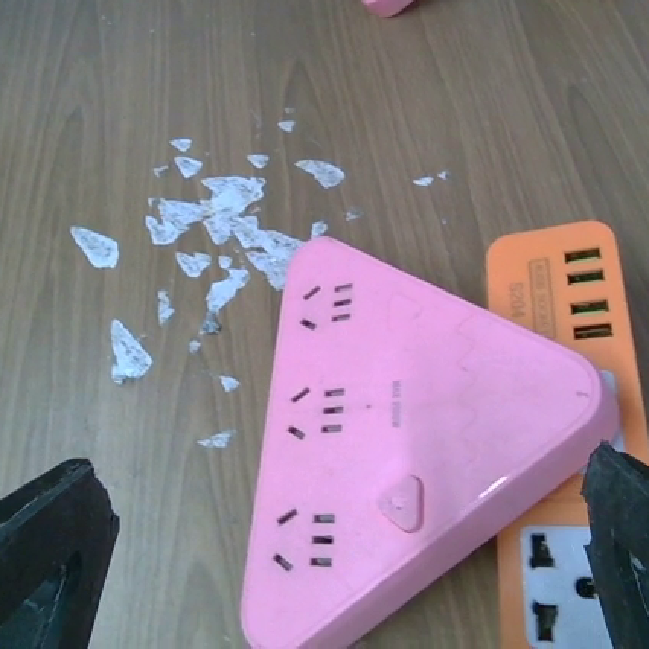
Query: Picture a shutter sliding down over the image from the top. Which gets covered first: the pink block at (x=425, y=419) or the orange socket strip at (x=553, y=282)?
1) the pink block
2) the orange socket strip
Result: 2
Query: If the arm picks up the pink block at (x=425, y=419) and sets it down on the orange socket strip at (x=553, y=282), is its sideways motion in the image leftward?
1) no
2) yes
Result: 1
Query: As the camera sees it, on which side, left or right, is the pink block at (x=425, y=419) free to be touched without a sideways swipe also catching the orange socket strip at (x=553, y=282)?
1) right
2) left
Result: 2
